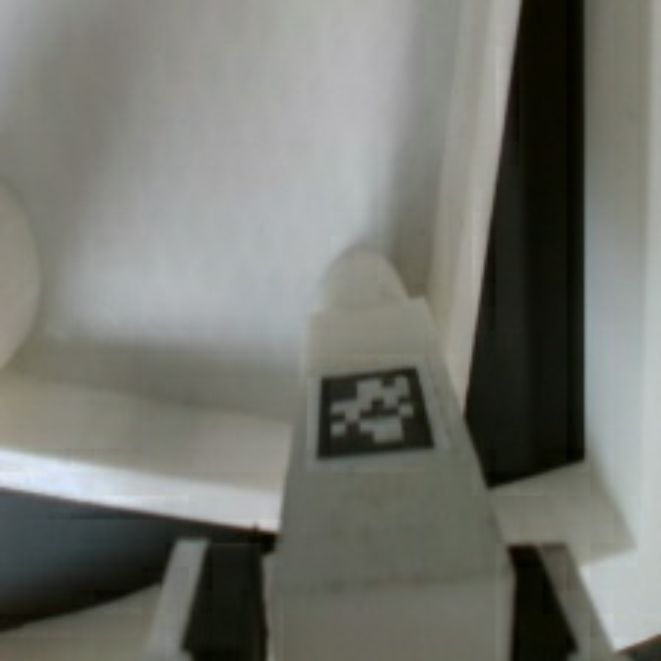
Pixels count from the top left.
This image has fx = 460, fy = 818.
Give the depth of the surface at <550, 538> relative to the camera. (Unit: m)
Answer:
0.145 m
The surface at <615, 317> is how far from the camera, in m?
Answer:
0.136 m
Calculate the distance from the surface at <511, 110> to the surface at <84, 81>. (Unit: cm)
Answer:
12.4 cm
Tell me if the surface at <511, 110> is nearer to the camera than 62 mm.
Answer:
no
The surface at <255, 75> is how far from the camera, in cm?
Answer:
13.4 cm
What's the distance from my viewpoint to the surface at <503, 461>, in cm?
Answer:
16.2 cm
